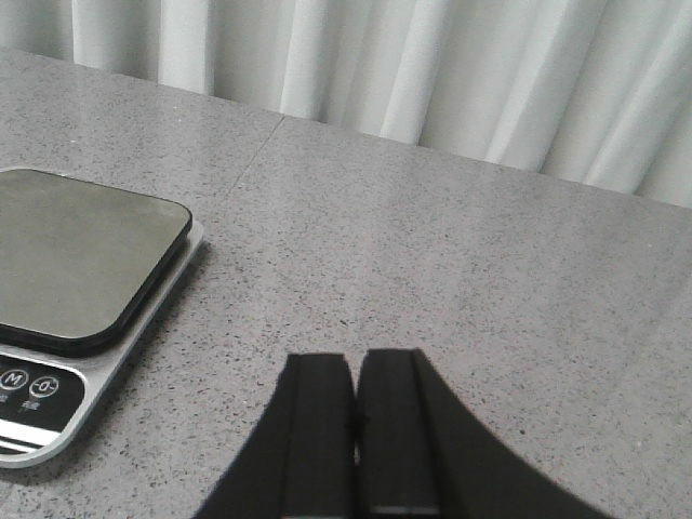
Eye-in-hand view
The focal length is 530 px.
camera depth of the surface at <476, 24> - 23.5 in
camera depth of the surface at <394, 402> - 3.7 in
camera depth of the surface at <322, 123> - 26.2 in
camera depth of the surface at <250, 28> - 26.2 in
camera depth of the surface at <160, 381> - 11.6 in
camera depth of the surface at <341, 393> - 3.7 in
